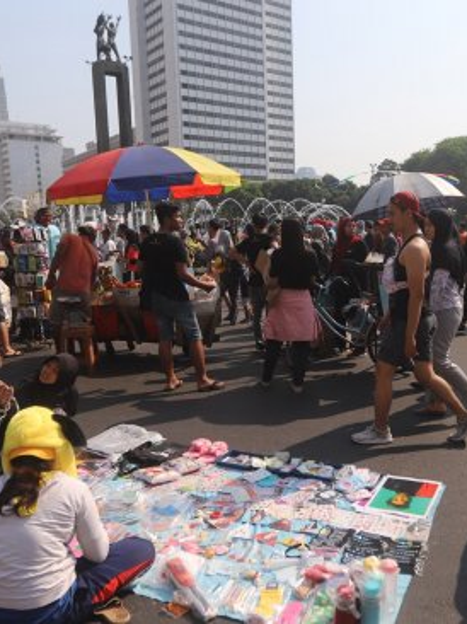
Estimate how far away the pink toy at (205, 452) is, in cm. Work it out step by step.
Edge pixels: (188, 446), (228, 452)
Physical size ≈ 32.2 cm
Apparent size = sqrt((228 - 188)^2 + (452 - 446)^2) = 40 px
Focal length ≈ 600 px
Distance from the camera = focal length * physical size / apparent size = 600 * 32.2 / 40 = 483.0 cm
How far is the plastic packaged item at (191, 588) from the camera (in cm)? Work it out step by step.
Edge pixels: (170, 555), (208, 621)
Physical size ≈ 37.6 cm
Apparent size = sqrt((208 - 170)^2 + (621 - 555)^2) = 76 px
Distance from the camera = focal length * physical size / apparent size = 600 * 37.6 / 76 = 296.8 cm
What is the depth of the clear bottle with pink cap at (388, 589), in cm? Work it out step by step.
Edge pixels: (389, 558), (391, 620)
Physical size ≈ 27.8 cm
Apparent size = sqrt((391 - 389)^2 + (620 - 558)^2) = 62 px
Distance from the camera = focal length * physical size / apparent size = 600 * 27.8 / 62 = 269.0 cm
